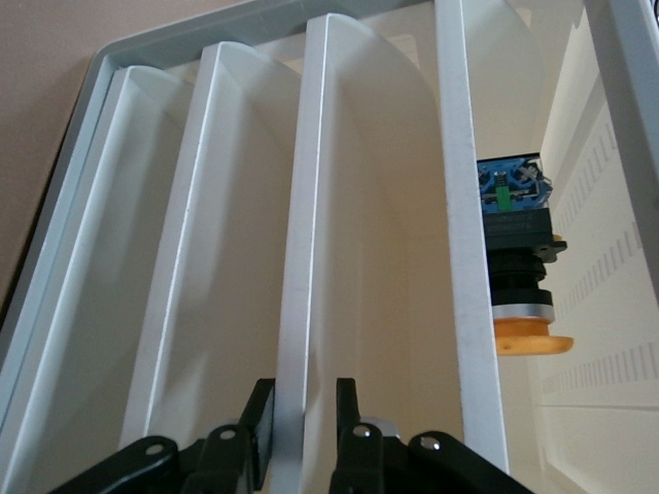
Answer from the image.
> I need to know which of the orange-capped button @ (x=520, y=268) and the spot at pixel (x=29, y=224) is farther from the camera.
the spot at pixel (x=29, y=224)
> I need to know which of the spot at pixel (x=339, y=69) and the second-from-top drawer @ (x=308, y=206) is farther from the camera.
the spot at pixel (x=339, y=69)
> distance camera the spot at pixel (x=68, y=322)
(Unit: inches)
7 in
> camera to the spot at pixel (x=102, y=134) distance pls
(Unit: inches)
8 in
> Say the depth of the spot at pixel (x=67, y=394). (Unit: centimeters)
18 cm
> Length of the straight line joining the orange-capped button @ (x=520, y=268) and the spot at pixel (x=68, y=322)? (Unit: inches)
8 in
